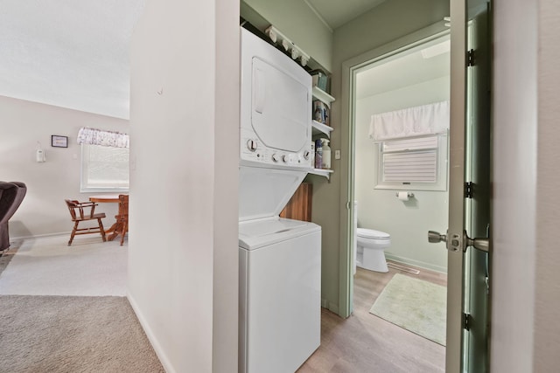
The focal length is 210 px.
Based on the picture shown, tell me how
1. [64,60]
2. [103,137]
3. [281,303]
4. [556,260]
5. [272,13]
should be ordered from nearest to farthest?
[556,260]
[281,303]
[272,13]
[64,60]
[103,137]

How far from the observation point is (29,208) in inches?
149

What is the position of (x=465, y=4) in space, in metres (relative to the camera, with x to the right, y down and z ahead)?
(0.58, -0.56, 0.64)

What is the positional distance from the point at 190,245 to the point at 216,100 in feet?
2.17

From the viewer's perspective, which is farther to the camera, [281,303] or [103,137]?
[103,137]

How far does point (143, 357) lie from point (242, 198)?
121 centimetres

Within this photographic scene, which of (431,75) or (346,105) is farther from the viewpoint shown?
(431,75)

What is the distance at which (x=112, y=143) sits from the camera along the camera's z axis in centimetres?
452

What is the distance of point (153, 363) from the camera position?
1286 millimetres

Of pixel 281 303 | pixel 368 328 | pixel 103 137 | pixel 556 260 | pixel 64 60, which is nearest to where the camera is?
pixel 556 260

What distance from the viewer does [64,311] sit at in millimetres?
1784

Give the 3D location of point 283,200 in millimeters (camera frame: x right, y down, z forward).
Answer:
(32, 113, 1662)

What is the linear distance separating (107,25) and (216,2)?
206 centimetres

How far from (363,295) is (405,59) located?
2.60 m

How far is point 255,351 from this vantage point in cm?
104

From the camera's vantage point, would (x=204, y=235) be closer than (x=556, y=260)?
No

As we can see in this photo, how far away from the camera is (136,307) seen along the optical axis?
5.73ft

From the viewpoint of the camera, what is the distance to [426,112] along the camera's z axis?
2.72 metres

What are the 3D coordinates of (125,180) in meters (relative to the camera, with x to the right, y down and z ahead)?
(-3.67, -0.15, 4.90)

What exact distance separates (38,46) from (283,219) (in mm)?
3317

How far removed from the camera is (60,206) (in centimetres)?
409

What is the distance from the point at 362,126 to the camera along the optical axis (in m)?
3.35

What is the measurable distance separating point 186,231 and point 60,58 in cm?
319
